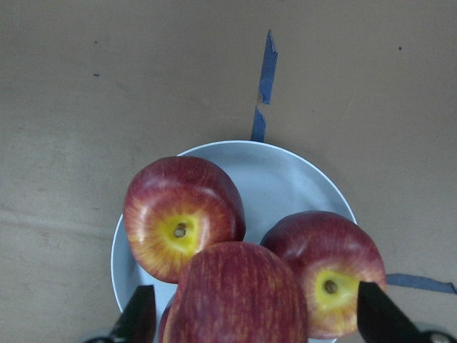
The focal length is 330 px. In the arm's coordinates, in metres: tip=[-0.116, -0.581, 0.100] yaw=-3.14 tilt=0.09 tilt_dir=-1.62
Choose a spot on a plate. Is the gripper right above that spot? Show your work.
Plate: at (278, 184)
Spot straight below the gripper: (254, 291)
Offset right in the image: about 0.023 m
Offset up in the image: about 0.048 m
Image right, in the arm's axes = (cos(yaw), sin(yaw)) = (cos(-3.14), sin(-3.14)) = (-1.000, -0.002)
Image up, in the arm's axes = (-sin(yaw), cos(yaw)) = (0.002, -1.000)
Move = offset right * image right + offset up * image up = 0.023 * (-1.000, -0.002) + 0.048 * (0.002, -1.000) = (-0.023, -0.048) m
Target = tip + move = (-0.116, -0.581) + (-0.023, -0.048) = (-0.139, -0.629) m
Length of the move = sqrt((-0.023)^2 + (-0.048)^2) = 0.053 m
Lined up (within 0.02 m)? 0.053 >= 0.02, so no
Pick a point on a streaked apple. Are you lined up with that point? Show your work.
Streaked apple: at (183, 205)
Spot straight below the gripper: (254, 291)
Offset right in the image: about -0.037 m
Offset up in the image: about 0.041 m
Image right, in the arm's axes = (cos(yaw), sin(yaw)) = (cos(-3.14), sin(-3.14)) = (-1.000, -0.002)
Image up, in the arm's axes = (-sin(yaw), cos(yaw)) = (0.002, -1.000)
Move = offset right * image right + offset up * image up = -0.037 * (-1.000, -0.002) + 0.041 * (0.002, -1.000) = (0.037, -0.041) m
Target = tip + move = (-0.116, -0.581) + (0.037, -0.041) = (-0.079, -0.622) m
Length of the move = sqrt(0.037^2 + (-0.041)^2) = 0.055 m
Lined up (within 0.02 m)? 0.055 >= 0.02, so no
